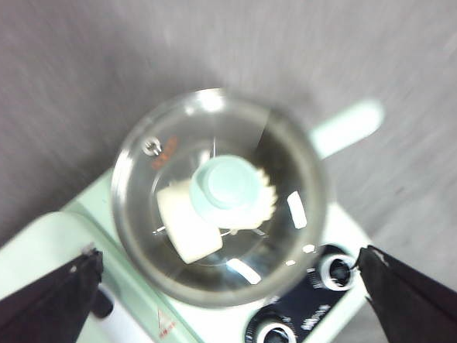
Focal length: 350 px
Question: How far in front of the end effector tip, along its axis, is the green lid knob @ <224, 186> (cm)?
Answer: 9.0 cm

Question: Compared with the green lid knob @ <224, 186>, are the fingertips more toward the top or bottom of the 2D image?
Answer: bottom

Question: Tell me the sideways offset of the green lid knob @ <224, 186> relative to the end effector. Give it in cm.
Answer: left 0.6 cm

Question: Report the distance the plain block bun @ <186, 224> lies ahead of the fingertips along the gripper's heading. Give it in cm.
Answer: 12.8 cm

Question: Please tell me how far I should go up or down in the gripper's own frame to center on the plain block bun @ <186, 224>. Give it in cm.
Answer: down 5.6 cm

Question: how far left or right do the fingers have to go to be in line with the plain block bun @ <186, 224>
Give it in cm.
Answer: left 3.5 cm

